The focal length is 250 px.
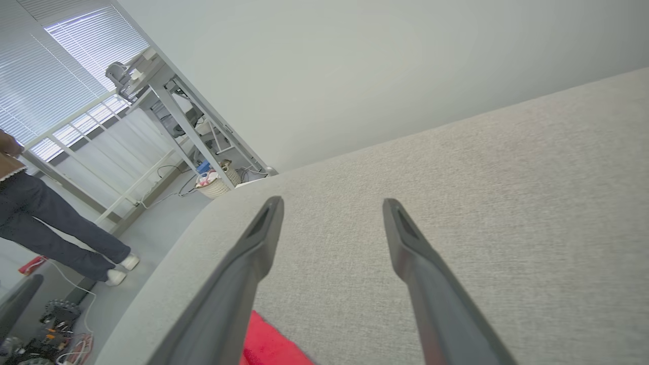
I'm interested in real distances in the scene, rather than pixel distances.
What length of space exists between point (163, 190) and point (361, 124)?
3.286 meters

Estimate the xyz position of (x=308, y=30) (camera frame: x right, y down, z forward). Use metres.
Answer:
(-0.032, -0.318, 0.523)

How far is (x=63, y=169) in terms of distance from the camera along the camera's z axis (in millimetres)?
2507

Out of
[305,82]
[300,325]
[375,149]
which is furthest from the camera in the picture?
[305,82]

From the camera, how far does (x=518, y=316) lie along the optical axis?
170 millimetres

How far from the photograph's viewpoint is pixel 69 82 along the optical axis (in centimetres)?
251.5

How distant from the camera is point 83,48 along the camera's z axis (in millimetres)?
2561

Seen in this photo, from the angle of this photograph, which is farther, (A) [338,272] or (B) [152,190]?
(B) [152,190]

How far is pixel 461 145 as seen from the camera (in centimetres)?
32.6

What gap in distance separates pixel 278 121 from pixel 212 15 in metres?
0.304

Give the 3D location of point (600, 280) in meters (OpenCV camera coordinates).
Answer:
(0.187, 0.067, 0.158)

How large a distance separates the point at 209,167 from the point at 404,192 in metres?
1.814

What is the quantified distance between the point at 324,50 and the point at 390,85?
0.166 m

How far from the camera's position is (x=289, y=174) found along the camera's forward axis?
21.30 inches

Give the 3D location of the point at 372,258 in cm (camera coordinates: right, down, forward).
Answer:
(5.3, 8.3, 26.5)

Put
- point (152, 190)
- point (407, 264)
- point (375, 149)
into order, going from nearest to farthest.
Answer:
point (407, 264) → point (375, 149) → point (152, 190)

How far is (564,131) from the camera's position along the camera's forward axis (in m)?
0.256

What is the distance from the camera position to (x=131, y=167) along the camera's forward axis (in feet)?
9.730

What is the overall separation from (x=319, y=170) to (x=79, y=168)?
3404 millimetres

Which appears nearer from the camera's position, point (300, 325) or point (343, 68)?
point (300, 325)

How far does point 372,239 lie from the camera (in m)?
0.283

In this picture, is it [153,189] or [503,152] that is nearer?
[503,152]

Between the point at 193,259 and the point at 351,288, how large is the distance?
372 millimetres
